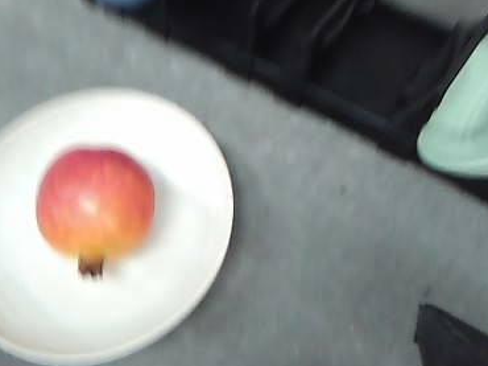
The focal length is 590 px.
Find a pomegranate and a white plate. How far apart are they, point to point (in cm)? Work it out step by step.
Pomegranate: pixel (95, 204), depth ≈ 36.1 cm
White plate: pixel (50, 316), depth ≈ 39.6 cm
Offset across the image ≈ 8.3 cm
Depth offset = 39.6 - 36.1 = 3.5 cm
Total distance = √(offset across the image² + depth offset²) = √(8.3² + 3.5²) = 9.0 cm
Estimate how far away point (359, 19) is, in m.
0.488
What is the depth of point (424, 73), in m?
0.453
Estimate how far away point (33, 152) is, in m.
0.457
